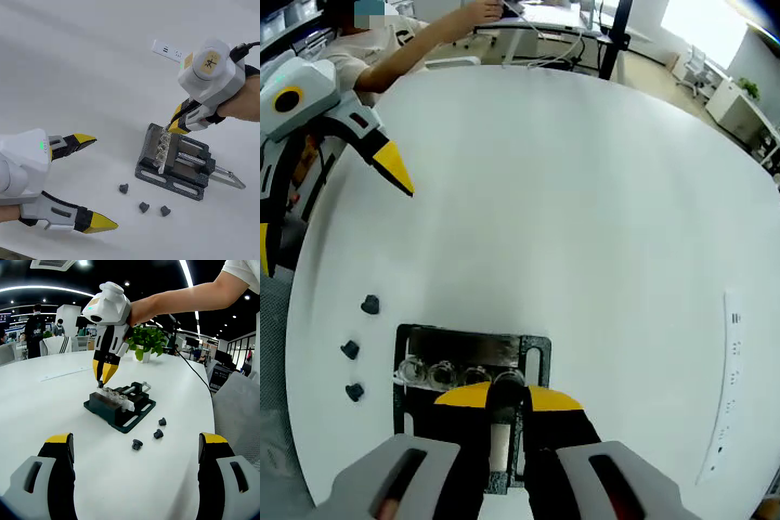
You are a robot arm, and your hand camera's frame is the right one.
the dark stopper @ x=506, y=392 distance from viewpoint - 0.12 m
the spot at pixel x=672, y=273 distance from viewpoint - 0.23 m
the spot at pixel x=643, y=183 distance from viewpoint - 0.27 m
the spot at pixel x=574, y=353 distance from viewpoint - 0.19 m
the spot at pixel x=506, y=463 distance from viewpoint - 0.13 m
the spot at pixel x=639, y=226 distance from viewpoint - 0.24 m
